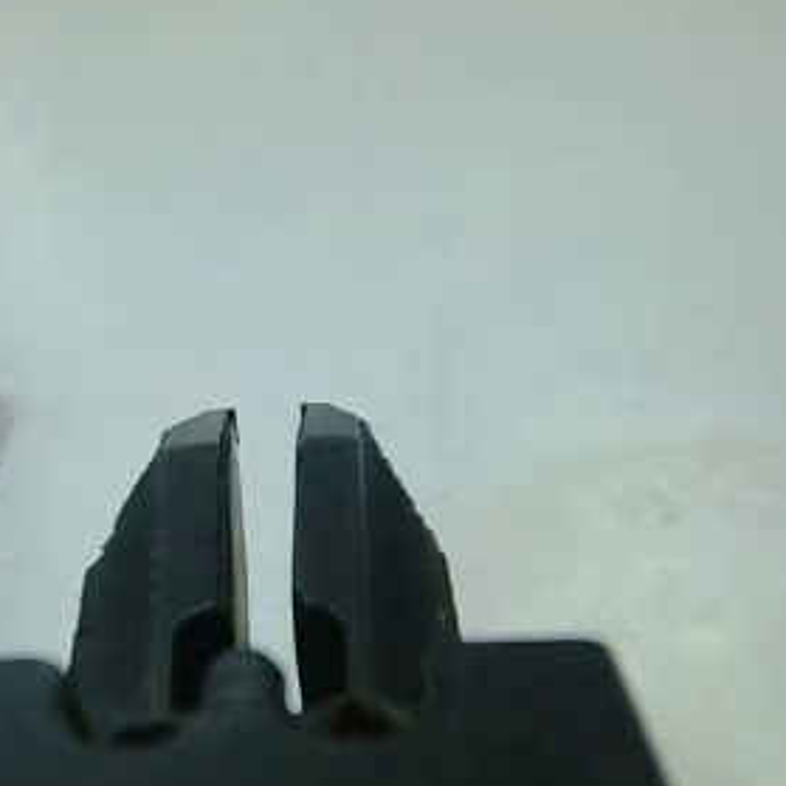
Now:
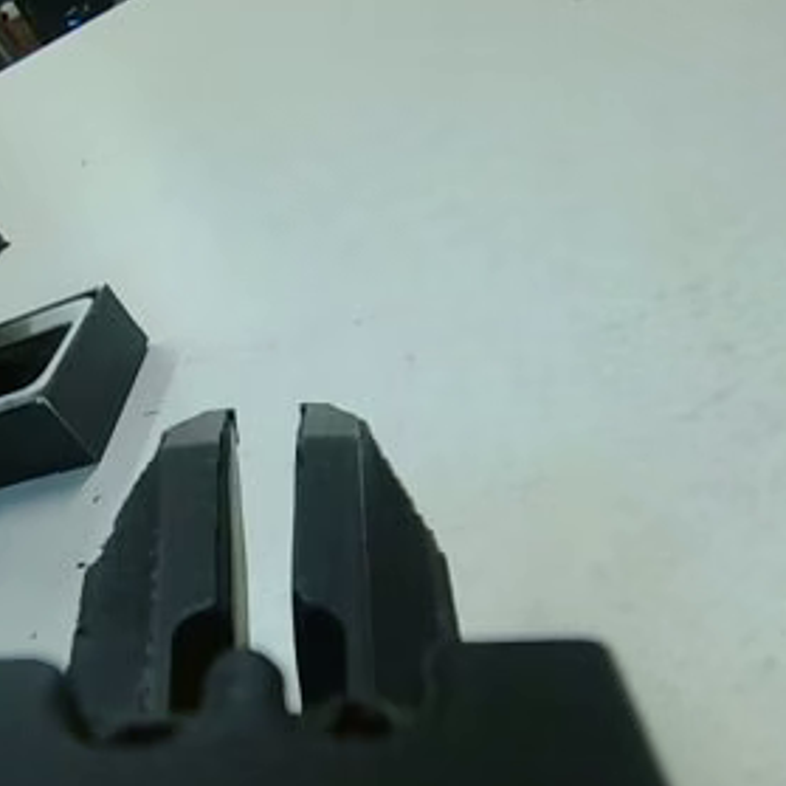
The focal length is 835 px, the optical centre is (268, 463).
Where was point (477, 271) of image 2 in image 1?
[284, 358]
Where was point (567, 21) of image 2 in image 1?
[381, 111]
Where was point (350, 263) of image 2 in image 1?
[180, 331]
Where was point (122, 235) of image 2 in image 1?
out of view
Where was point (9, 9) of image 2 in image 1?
out of view
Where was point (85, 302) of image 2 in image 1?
out of view
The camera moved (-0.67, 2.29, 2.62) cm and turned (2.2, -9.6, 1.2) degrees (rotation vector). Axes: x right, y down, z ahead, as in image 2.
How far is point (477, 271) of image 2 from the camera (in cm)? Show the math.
In image 1: (284, 358)
Lens distortion: small
Corrected for the turn = (284, 358) rotated by (-2.2, 9.6, -1.2) degrees = (423, 387)
Parallax in y = 387 - 271 = 116 px
Pixels from centre = 387 - 463 = -76 px
Depth = (focal length × move down - pixels from centre × move ahead) / parallax = (835 × 2.29 - (-76) × 2.62) / 116 = (1912.15 - (-199.12)) / 116 = 2111.27 / 116 = 18.2 cm
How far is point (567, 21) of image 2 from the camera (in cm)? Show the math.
In image 1: (381, 111)
Lens distortion: small
Corrected for the turn = (381, 111) rotated by (-2.2, 9.6, -1.2) degrees = (518, 132)
Parallax in y = 132 - 21 = 111 px
Pixels from centre = 132 - 463 = -331 px
Depth = (focal length × move down - pixels from centre × move ahead) / parallax = (835 × 2.29 - (-331) × 2.62) / 111 = (1912.15 - (-867.22)) / 111 = 2779.37 / 111 = 25.0 cm
